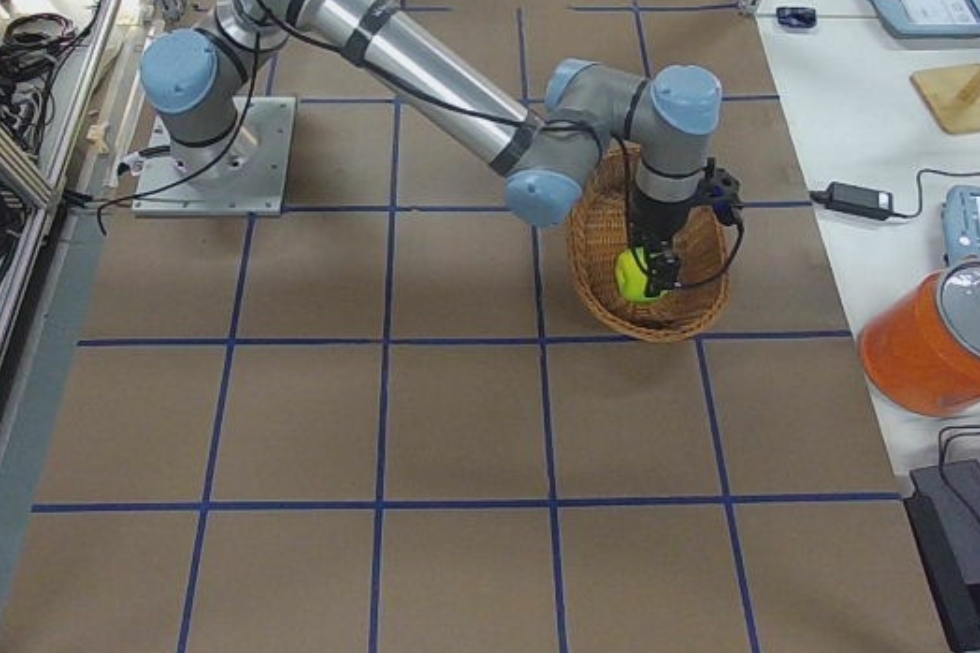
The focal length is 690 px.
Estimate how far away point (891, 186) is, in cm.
129.5
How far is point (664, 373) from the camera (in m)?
1.036
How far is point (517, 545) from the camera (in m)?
0.920
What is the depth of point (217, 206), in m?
1.178
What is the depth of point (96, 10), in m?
2.351
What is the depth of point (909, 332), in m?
0.988
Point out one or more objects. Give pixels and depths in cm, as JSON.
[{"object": "orange bucket", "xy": [949, 339], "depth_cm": 92.8}, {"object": "black power adapter", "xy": [864, 201], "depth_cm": 125.0}, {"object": "wooden stand", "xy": [967, 98], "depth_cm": 136.7}, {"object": "wicker basket", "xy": [601, 225], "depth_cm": 114.4}, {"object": "small blue device", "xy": [788, 15], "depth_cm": 149.8}]
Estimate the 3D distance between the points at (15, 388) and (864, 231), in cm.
207.1
